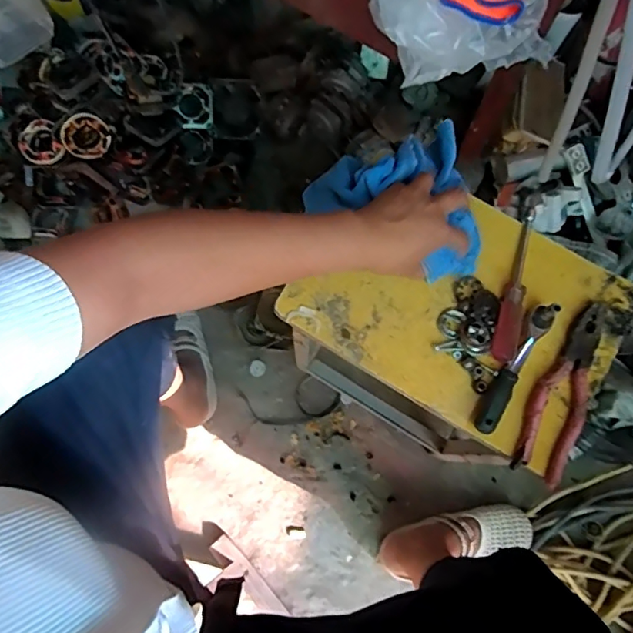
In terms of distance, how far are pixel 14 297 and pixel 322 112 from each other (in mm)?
879

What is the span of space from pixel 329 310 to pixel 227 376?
46.2 cm

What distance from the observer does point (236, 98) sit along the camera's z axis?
39.73 inches

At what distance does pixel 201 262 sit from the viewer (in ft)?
1.244

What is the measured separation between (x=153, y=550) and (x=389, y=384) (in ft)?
0.963

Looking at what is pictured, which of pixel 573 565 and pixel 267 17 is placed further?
pixel 267 17

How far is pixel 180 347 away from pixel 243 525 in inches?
12.54

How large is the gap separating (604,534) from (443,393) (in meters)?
0.601

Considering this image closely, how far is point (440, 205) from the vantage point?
502mm

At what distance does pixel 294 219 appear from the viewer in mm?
427

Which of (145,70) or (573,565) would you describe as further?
(145,70)

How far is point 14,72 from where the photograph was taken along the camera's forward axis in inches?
39.96

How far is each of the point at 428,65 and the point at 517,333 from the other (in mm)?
278

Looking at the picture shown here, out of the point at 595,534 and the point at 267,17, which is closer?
the point at 595,534

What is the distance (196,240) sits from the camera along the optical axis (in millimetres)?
378

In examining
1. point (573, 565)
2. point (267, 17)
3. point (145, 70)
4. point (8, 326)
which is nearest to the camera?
point (8, 326)

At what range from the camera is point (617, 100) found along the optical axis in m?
0.597

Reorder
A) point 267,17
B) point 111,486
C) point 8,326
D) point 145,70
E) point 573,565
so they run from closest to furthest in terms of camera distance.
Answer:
point 8,326 < point 111,486 < point 573,565 < point 145,70 < point 267,17

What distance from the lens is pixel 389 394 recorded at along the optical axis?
90.5 centimetres

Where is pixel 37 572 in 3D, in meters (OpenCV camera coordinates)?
(-0.143, 0.132, 0.268)

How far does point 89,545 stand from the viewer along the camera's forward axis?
322 mm

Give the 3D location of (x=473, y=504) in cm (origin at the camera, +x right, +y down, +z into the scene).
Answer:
(27.3, 32.5, 90.3)

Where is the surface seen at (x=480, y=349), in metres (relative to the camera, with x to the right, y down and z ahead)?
(0.169, 0.034, 0.540)
